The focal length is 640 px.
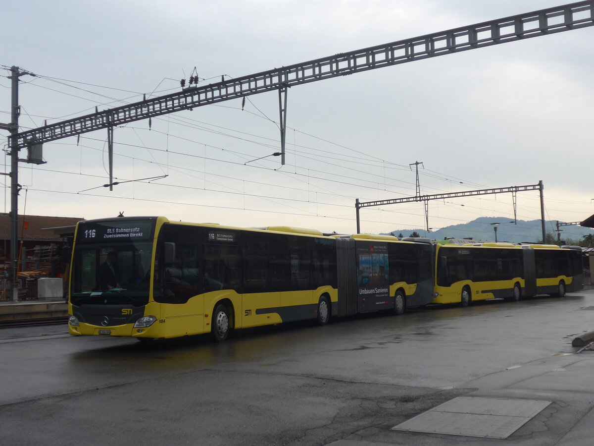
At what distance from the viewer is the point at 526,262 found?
119ft

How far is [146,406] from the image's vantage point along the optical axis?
7605 mm

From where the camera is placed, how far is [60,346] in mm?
14773

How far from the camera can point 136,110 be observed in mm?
22969

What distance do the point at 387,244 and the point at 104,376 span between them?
16189 mm

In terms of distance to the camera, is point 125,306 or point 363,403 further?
point 125,306

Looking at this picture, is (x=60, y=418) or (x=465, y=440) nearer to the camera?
(x=465, y=440)

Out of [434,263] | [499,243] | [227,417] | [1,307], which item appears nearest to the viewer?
[227,417]

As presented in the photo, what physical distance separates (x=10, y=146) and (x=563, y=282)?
31298 millimetres

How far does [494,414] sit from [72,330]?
992cm

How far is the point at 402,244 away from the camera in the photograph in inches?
1013

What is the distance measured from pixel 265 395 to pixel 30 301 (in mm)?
25936

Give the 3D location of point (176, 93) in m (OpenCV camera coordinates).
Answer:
(-4.04, -4.34, 21.67)

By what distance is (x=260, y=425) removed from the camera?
6535 mm

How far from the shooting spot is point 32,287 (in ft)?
114

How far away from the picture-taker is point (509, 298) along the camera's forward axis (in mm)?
35312

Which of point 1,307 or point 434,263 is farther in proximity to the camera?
point 434,263

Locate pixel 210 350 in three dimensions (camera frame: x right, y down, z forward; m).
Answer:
(-1.83, 2.69, 13.63)

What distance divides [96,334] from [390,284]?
13609 millimetres

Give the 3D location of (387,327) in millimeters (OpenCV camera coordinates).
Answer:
(2617, 3033, 18672)

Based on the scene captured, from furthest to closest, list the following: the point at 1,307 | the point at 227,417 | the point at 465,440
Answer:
1. the point at 1,307
2. the point at 227,417
3. the point at 465,440

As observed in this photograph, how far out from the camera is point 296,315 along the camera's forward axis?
18672 millimetres

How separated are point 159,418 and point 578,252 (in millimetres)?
38739
